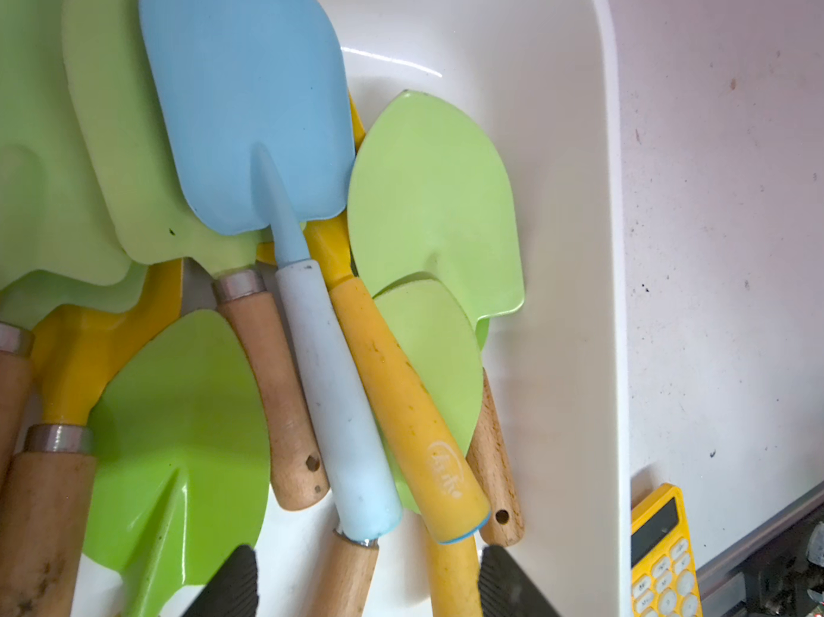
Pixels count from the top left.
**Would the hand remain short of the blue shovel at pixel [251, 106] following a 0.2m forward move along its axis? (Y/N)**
N.

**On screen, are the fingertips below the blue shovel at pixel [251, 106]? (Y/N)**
Y.

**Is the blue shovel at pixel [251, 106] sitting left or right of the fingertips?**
Left.

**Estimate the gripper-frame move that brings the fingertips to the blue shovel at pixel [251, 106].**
Left by 0.039m / up by 0.095m / forward by 0.092m.

